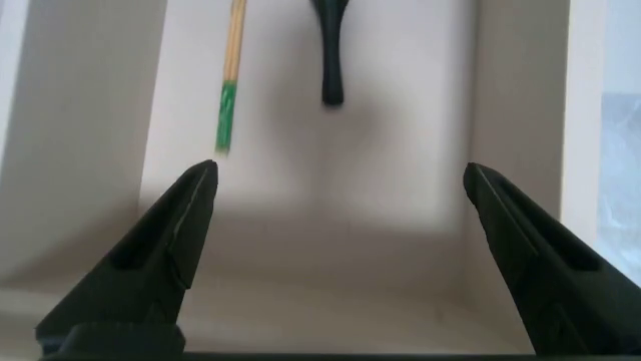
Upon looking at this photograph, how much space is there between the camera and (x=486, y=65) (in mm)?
280

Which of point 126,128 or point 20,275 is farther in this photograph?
point 126,128

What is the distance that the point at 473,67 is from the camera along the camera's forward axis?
306mm

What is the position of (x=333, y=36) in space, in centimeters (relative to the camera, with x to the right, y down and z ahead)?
(1.4, -13.8, 31.2)

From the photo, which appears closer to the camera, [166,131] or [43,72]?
[43,72]

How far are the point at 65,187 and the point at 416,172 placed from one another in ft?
0.95

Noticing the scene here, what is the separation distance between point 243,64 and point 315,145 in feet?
0.37

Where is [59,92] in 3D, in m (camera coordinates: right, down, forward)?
(-0.187, -0.063, 0.234)

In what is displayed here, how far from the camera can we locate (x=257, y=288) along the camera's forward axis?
291mm

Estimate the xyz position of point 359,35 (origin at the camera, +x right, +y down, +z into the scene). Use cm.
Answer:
(4.0, -14.2, 32.0)

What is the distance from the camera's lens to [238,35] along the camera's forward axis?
329 millimetres

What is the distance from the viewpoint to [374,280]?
307 mm

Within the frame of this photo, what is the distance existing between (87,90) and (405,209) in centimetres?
28.7

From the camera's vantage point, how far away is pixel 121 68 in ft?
0.95

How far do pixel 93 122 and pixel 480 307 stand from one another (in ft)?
1.15

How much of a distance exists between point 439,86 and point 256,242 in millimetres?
230

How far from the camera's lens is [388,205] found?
30.8 cm

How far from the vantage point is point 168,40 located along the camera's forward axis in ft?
1.10

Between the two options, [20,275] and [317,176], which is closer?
[20,275]

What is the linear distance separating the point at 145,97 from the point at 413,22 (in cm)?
27.4

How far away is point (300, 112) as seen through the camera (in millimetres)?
321
